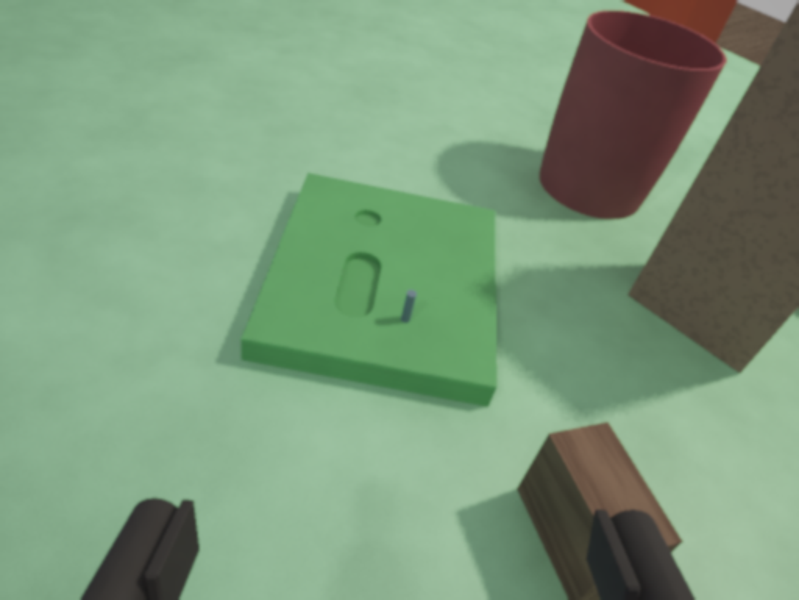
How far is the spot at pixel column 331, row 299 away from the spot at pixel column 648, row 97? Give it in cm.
21.5

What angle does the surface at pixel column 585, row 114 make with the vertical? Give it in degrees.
1

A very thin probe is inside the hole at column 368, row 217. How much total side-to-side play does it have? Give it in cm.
1.5

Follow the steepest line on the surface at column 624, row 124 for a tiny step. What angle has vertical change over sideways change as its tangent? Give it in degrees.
89

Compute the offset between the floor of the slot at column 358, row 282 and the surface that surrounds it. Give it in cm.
0.5

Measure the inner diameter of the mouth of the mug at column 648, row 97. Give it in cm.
8.0

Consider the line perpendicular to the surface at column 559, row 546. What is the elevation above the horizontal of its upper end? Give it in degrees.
0

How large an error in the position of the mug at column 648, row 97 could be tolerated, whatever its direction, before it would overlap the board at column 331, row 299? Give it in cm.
6.5

